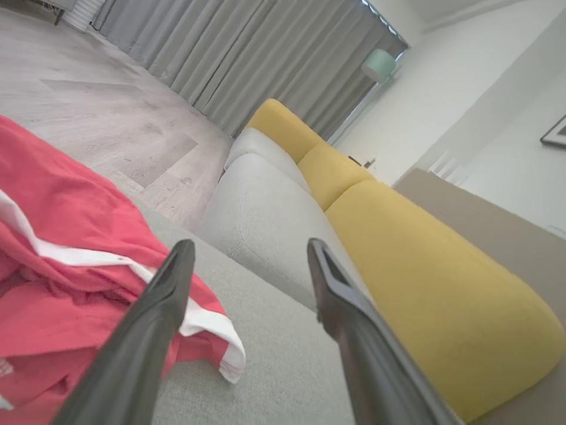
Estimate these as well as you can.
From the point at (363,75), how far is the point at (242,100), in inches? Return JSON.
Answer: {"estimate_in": 56.5}
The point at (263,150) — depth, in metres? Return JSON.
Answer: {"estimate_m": 1.834}
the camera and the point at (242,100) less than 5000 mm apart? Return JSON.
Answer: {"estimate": true}
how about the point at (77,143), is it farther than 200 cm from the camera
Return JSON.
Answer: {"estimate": false}
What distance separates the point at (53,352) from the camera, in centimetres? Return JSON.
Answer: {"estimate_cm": 12.9}
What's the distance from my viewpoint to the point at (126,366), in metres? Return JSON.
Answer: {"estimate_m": 0.057}
